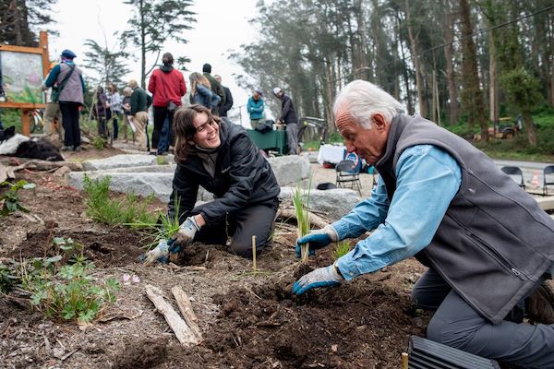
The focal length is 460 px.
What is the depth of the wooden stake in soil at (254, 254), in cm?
302.3
